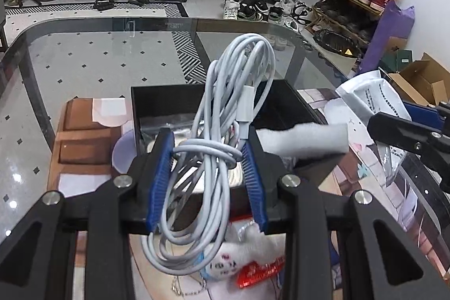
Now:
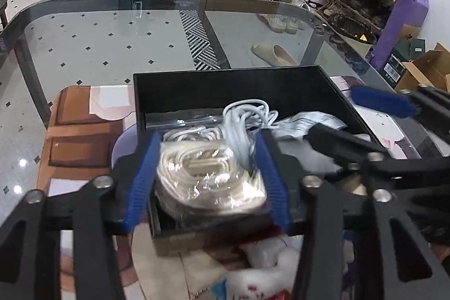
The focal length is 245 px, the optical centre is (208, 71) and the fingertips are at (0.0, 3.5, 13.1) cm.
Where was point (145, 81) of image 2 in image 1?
[142, 93]
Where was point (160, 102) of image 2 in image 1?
[153, 110]
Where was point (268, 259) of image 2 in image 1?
[239, 234]
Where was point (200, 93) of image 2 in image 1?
[191, 103]
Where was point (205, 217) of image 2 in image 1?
[195, 207]
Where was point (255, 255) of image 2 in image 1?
[229, 231]
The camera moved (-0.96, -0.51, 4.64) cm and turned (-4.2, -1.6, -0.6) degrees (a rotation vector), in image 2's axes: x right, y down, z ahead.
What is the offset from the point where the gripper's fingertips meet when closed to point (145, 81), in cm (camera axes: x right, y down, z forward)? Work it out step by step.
Same point in image 1: (142, 93)
Lens distortion: small
With the camera's turn undone = (142, 93) rotated by (4.2, 1.6, 0.6) degrees = (149, 74)
Parallax in y = 74 - 81 = -7 px, too small to triangulate
Estimated depth ≈ 18.2 cm
Right of the camera = (x - centre x) × depth / focal length = (145 - 208) × 18.2 / 245 = -4.7 cm
Down from the camera = (y - centre y) × depth / focal length = (81 - 71) × 18.2 / 245 = 0.7 cm
From the fingertips = (right, down, depth) - fingertips = (-4.7, 0.7, 18.2) - (0.0, 3.5, 13.1) = (-4.7, -2.8, 5.1) cm
Would the fingertips close on that exact spot? no
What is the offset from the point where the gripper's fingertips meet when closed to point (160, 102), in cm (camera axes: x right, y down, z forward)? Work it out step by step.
Same point in image 1: (153, 110)
Lens distortion: too large to triangulate
Estimated depth ≈ 19.9 cm
Right of the camera = (x - centre x) × depth / focal length = (160 - 208) × 19.9 / 245 = -3.9 cm
Down from the camera = (y - centre y) × depth / focal length = (102 - 71) × 19.9 / 245 = 2.5 cm
From the fingertips = (right, down, depth) - fingertips = (-3.9, 2.5, 19.9) - (0.0, 3.5, 13.1) = (-3.9, -1.0, 6.8) cm
Would the fingertips close on that exact spot? no
